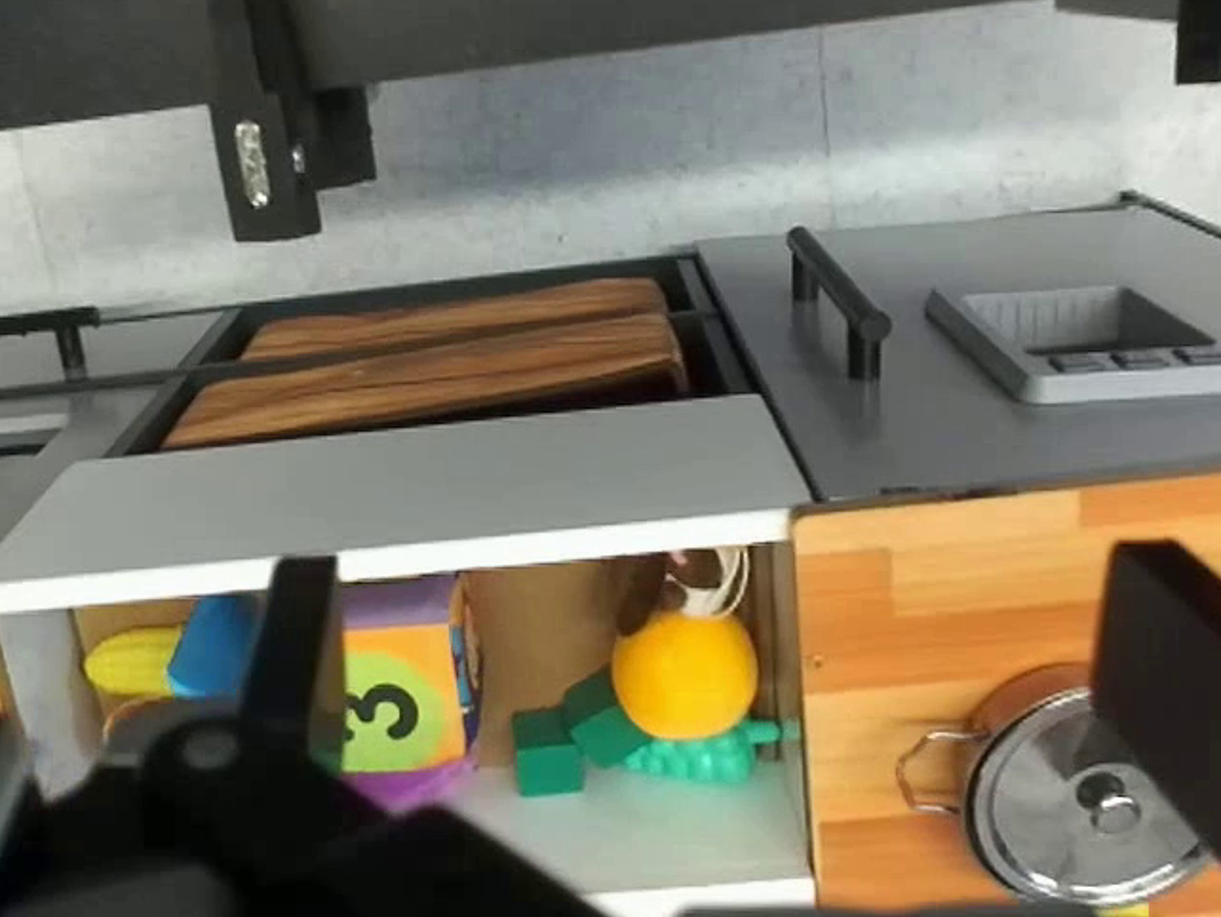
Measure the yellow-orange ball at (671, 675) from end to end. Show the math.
Actual size ≈ 6.5 cm
Edges: (613, 675), (757, 675)
Apparent size = 757 - 613 = 144 px
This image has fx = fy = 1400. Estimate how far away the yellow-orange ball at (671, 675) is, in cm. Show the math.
Depth = focal length × actual size / apparent size = 1400 × 6.5 / 144 = 63.2 cm
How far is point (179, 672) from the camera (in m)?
0.64
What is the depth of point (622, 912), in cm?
59.0
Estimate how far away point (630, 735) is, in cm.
65.6
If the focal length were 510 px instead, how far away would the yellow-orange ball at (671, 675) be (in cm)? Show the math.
Depth = focal length × actual size / apparent size = 510 × 6.5 / 144 = 23.0 cm
